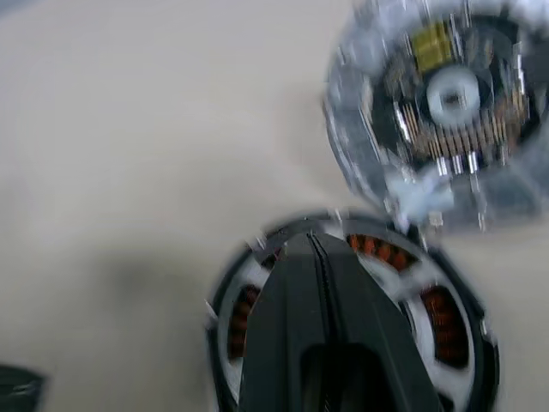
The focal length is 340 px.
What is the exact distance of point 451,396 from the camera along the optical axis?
0.097 m

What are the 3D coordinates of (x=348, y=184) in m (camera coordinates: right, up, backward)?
(0.032, 0.008, -0.138)

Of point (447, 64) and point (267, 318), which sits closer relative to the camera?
point (267, 318)

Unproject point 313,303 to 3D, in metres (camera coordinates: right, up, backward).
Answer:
(0.008, -0.019, -0.066)

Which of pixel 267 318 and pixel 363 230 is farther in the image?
pixel 363 230

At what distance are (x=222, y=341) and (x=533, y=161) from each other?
0.114 m

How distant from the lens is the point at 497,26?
101mm

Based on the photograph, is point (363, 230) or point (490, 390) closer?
point (490, 390)

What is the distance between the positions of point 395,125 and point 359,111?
0.048 feet

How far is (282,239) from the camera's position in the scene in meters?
0.135

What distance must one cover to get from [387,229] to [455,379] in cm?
5.4

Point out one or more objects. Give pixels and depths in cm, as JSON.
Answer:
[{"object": "spoked rotor", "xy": [433, 296], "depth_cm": 11.6}, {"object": "motor housing", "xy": [445, 324], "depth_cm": 10.9}]

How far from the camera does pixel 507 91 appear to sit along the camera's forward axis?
0.104 metres

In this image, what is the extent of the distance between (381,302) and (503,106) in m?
0.081

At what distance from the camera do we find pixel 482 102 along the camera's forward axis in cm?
10.9

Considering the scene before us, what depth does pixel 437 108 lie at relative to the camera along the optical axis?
0.117 meters

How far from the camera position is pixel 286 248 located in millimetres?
84

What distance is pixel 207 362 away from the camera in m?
0.138
